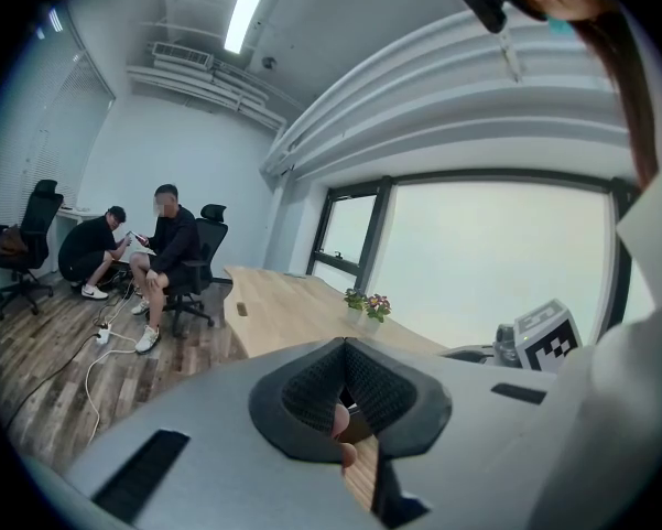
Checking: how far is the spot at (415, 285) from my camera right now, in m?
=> Roughly 1.11 m.
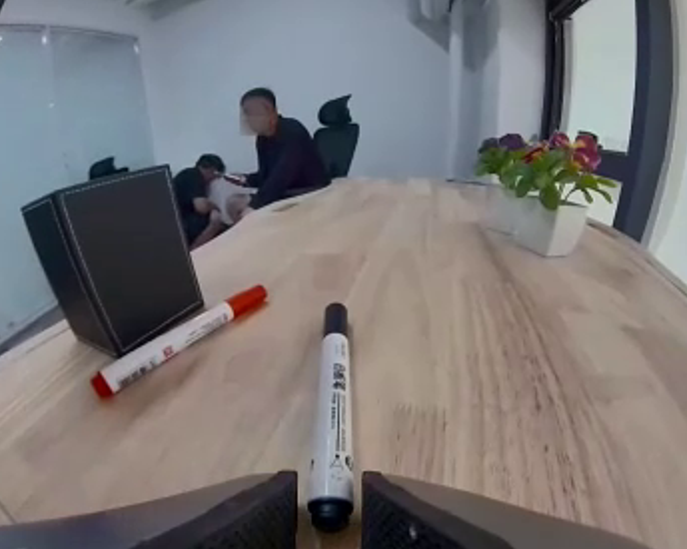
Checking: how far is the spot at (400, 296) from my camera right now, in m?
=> Roughly 0.25 m.
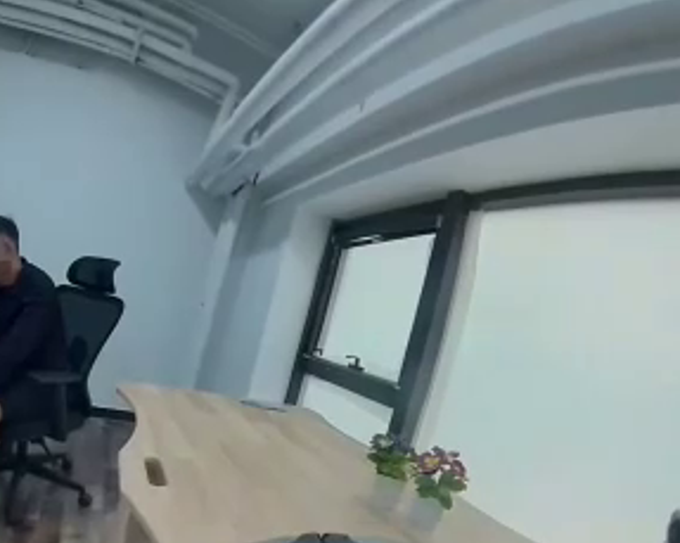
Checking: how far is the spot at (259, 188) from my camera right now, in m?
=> Roughly 2.57 m.
